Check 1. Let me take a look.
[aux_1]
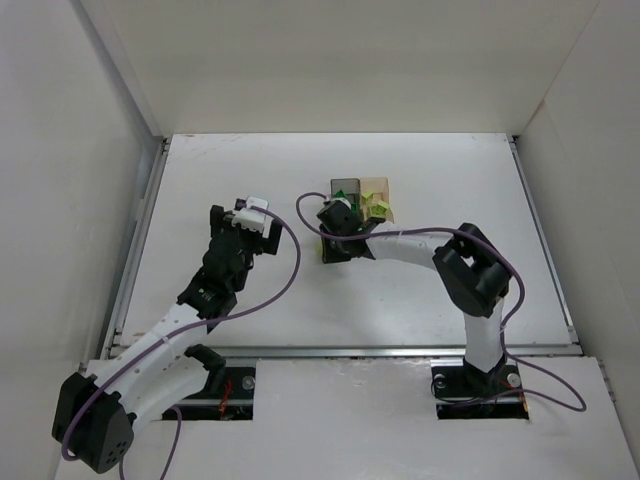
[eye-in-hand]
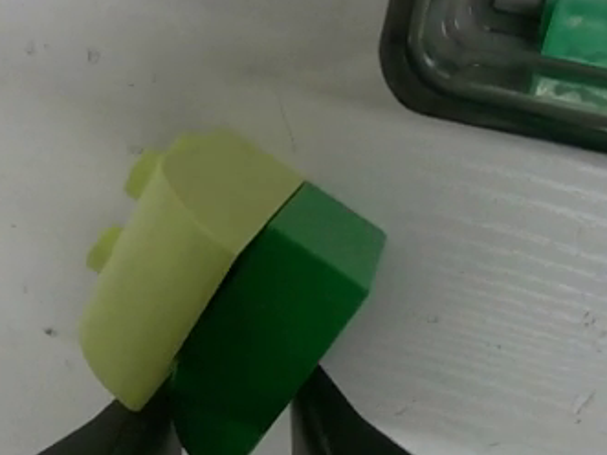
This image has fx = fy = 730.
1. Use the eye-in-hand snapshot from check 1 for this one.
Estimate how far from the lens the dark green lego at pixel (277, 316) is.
0.112 m
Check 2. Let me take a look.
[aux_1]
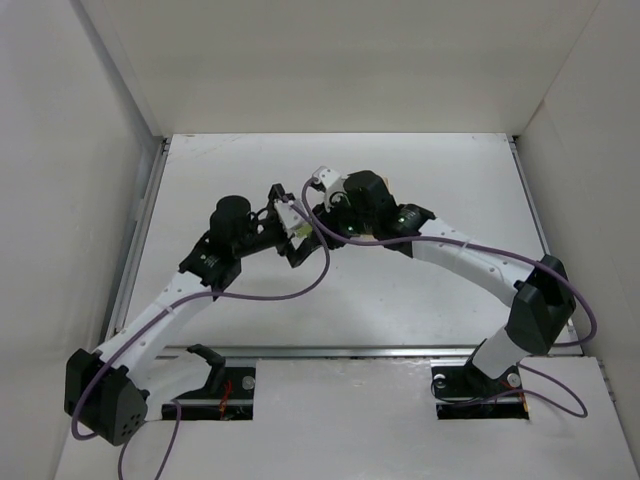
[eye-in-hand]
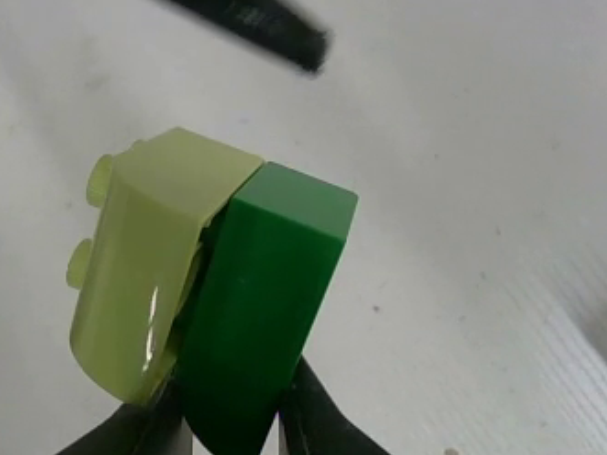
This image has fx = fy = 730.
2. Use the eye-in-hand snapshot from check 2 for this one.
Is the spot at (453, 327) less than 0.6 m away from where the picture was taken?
yes
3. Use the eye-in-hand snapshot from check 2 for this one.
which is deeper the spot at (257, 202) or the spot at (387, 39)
the spot at (387, 39)
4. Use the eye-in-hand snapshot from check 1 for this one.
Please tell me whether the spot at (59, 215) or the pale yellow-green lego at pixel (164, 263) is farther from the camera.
the spot at (59, 215)
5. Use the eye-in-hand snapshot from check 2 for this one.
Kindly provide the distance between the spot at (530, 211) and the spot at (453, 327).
0.061 m
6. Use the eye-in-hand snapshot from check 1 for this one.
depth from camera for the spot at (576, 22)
0.108 m
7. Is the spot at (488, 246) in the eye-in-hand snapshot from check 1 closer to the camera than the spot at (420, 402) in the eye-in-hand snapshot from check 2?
yes
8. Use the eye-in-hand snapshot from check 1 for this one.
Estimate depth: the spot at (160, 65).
0.141 m
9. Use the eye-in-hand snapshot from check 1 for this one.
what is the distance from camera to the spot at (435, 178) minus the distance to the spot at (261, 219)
0.030 m
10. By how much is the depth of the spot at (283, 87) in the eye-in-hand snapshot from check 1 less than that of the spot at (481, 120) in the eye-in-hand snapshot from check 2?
0.197 m
